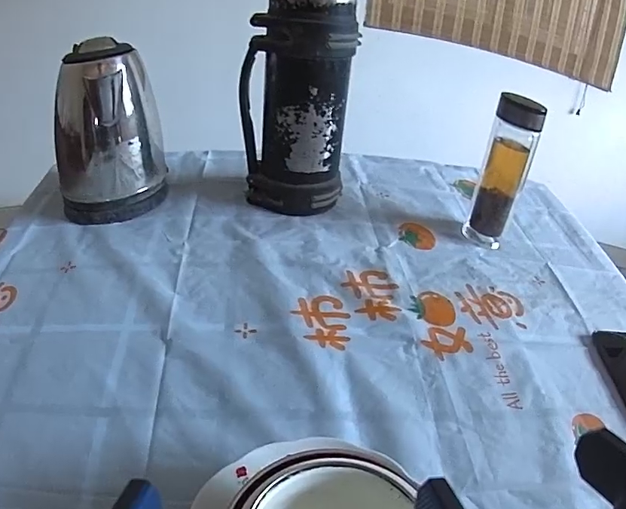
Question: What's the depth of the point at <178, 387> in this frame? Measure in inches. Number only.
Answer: 15

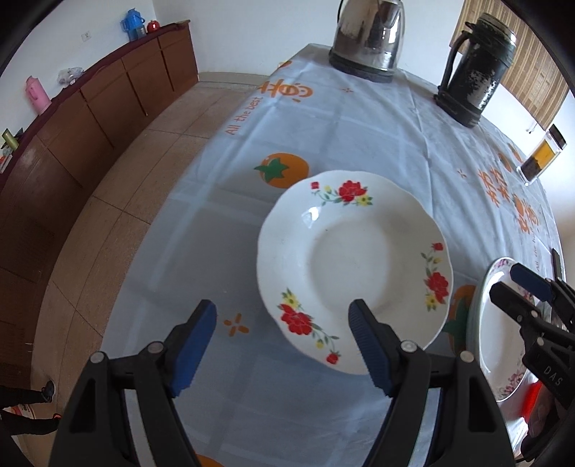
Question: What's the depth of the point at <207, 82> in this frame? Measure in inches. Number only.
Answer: 68

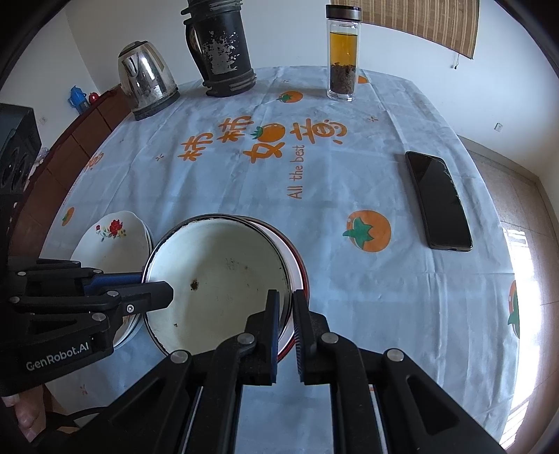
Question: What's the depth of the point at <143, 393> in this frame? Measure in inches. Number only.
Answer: 2

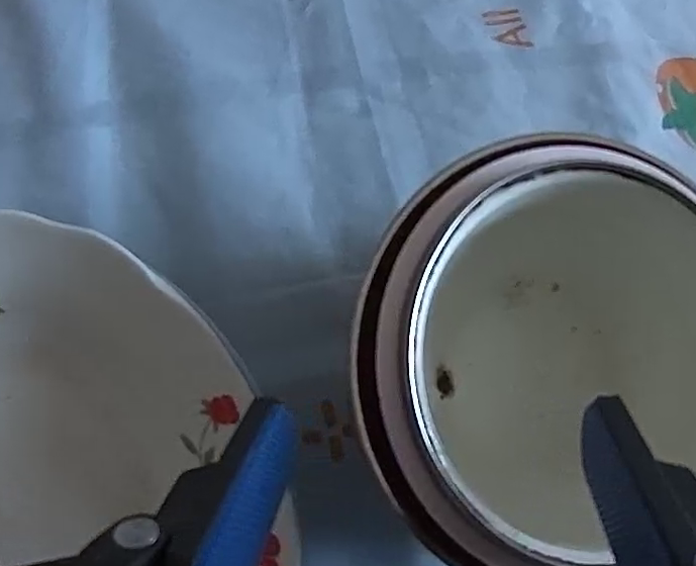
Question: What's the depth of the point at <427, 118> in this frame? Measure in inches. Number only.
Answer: 9

